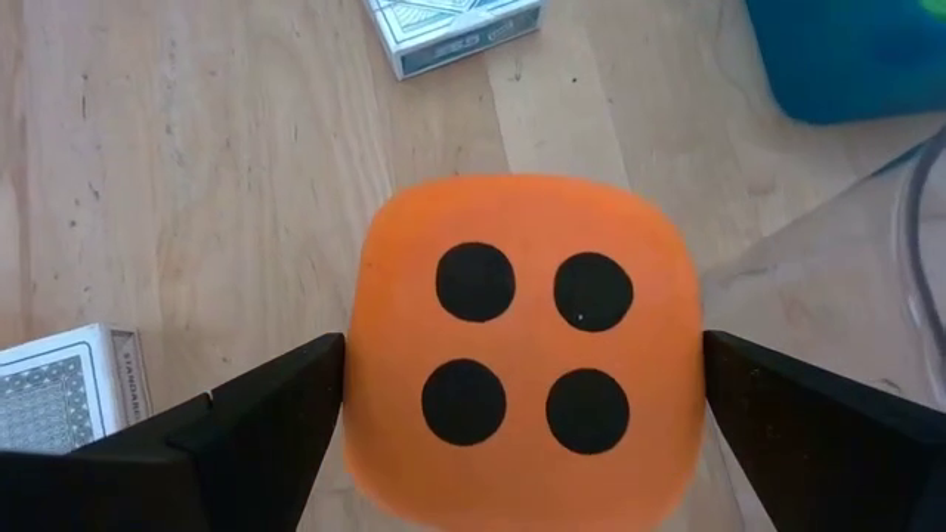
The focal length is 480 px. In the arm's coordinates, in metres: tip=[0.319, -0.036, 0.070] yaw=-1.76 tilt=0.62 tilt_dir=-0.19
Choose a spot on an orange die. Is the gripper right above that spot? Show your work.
Orange die: at (521, 348)
Spot straight below the gripper: (521, 349)
Gap right in the image ≈ -0.001 m
Gap up in the image ≈ 0.000 m
Image right, in the arm's axes = (cos(yaw), sin(yaw)) = (cos(-1.76), sin(-1.76)) = (-0.188, -0.982)
Image up, in the arm's axes = (-sin(yaw), cos(yaw)) = (0.982, -0.188)
Move = gap right · image right + gap up · image up = -0.001 · (-0.188, -0.982) + 0.000 · (0.982, -0.188) = (0.000, 0.001) m
Goal = tip + move = (0.319, -0.036) + (0.000, 0.001) = (0.319, -0.035) m
Length of the move = √(0.000² + 0.001²) = 0.001 m
Lined up (within 0.02 m)? 0.001 < 0.02, so yes
